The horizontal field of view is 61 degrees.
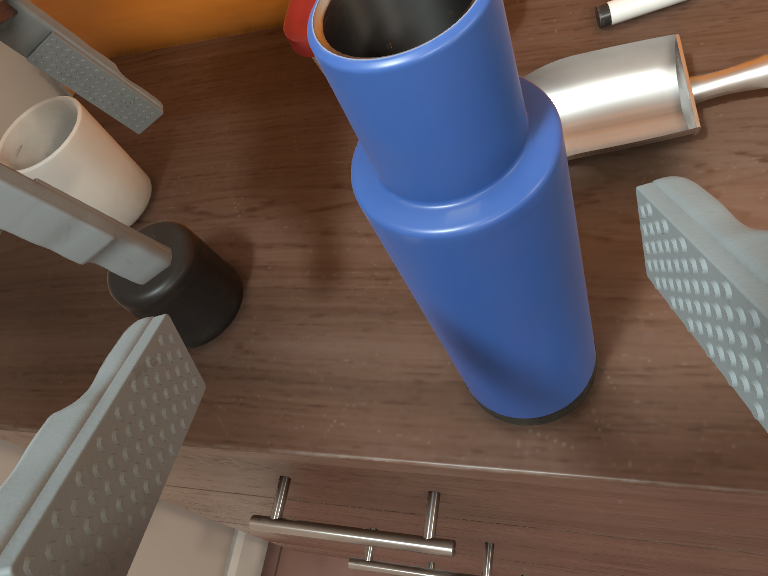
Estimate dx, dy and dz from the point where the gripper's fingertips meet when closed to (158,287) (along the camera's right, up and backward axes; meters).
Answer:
(-0.151, 0.002, -0.278)

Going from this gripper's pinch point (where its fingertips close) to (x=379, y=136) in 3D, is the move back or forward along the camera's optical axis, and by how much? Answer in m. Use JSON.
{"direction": "forward", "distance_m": 0.046}

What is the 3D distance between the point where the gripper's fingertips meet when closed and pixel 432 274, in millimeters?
90

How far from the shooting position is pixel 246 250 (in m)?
0.506

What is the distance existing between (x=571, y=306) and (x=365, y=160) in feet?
0.363

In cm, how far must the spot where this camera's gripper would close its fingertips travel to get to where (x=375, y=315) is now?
29.1

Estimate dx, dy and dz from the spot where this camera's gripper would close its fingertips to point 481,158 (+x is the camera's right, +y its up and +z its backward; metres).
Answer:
(0.025, 0.041, -0.052)

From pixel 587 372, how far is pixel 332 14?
0.757 feet

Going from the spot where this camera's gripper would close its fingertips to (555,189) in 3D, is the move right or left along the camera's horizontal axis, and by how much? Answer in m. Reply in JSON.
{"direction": "right", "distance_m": 0.053}

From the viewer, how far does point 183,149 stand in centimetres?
59.6

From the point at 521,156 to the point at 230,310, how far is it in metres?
0.307

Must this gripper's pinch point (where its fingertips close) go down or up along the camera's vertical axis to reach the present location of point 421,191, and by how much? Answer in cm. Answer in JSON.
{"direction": "up", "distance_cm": 3.3}

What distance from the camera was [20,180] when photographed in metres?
0.258

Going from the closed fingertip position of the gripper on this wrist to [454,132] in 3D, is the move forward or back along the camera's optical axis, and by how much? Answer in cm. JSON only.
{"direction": "forward", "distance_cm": 4.0}

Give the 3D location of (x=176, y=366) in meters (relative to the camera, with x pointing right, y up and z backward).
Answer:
(-0.046, -0.018, -0.146)

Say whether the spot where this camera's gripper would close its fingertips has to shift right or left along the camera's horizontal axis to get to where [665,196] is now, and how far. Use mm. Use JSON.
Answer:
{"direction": "right", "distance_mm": 50}

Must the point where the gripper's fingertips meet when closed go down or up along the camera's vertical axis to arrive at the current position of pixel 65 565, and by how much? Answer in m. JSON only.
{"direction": "down", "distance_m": 0.040}

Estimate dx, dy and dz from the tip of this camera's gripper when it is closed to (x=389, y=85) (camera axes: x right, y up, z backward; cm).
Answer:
(-0.3, 5.5, -2.5)

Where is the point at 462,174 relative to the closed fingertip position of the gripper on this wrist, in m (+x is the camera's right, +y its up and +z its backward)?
(0.020, 0.037, -0.055)

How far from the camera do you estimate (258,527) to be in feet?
1.704
